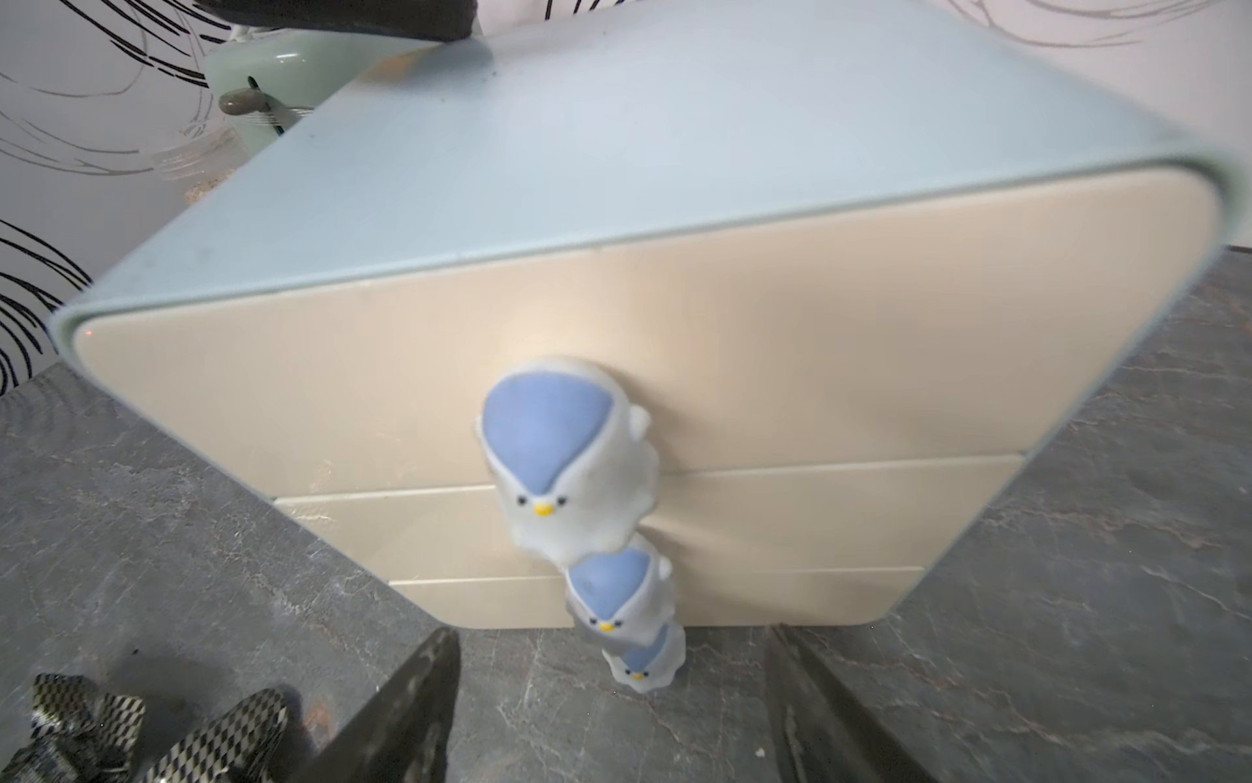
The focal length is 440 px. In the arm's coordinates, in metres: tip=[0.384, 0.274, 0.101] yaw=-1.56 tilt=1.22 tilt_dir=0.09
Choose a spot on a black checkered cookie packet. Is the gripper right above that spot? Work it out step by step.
Black checkered cookie packet: pixel (228, 752)
Where the gripper would land: (615, 639)
Error right in the picture ≈ -0.162 m
Error up in the picture ≈ -0.010 m
Picture right, in the arm's axes = (cos(yaw), sin(yaw)) = (cos(-1.56), sin(-1.56)) = (0.011, -1.000)
Picture up, in the arm's axes = (-sin(yaw), cos(yaw)) = (1.000, 0.011)
Move = error right * picture right + error up * picture up = -0.162 * (0.011, -1.000) + (-0.010) * (1.000, 0.011) = (-0.012, 0.162) m
New position = tip + move = (0.384, 0.274) + (-0.012, 0.162) = (0.372, 0.436) m
Length of the move = sqrt((-0.012)^2 + 0.162^2) = 0.162 m
Lined up (within 0.02 m)? 0.162 >= 0.02, so no
